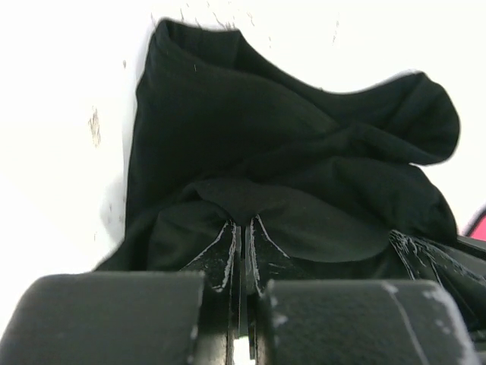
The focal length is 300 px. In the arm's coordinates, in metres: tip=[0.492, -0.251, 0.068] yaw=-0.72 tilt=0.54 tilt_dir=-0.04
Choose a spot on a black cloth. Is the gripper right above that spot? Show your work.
Black cloth: at (238, 142)
Where the gripper would land: (230, 202)
Offset right in the image ≈ 0.018 m
Offset up in the image ≈ 0.021 m
Image right, in the arm's axes = (cos(yaw), sin(yaw)) = (cos(-0.72), sin(-0.72)) = (0.752, -0.659)
Image up, in the arm's axes = (-sin(yaw), cos(yaw)) = (0.659, 0.752)
Move = offset right × image right + offset up × image up = 0.018 × (0.752, -0.659) + 0.021 × (0.659, 0.752) = (0.027, 0.004) m
Goal = tip + move = (0.492, -0.251) + (0.027, 0.004) = (0.519, -0.247) m
Length of the move = √(0.027² + 0.004²) = 0.027 m
Lined up (within 0.02 m)? 0.027 ≥ 0.02, so no
